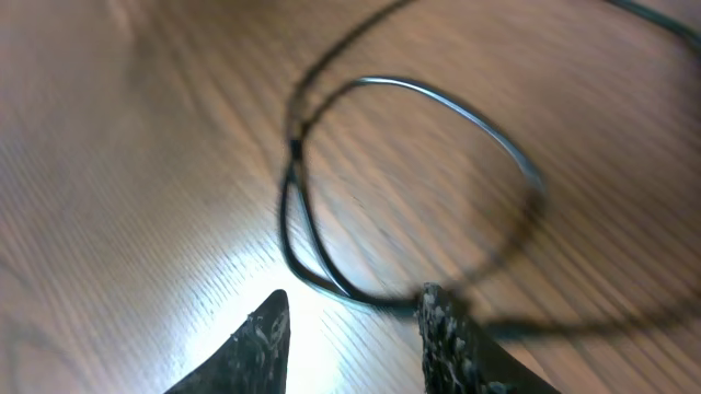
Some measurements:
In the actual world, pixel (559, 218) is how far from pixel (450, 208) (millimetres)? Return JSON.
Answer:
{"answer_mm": 51}
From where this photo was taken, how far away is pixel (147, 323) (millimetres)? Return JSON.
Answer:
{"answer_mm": 228}
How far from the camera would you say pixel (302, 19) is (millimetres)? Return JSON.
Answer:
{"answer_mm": 213}
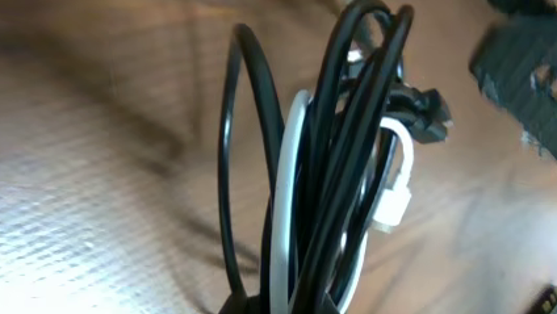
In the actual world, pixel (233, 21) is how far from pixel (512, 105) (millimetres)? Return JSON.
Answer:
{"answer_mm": 120}
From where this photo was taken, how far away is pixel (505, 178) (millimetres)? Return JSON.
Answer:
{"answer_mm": 391}
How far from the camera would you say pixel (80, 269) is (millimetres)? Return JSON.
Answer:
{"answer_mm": 161}
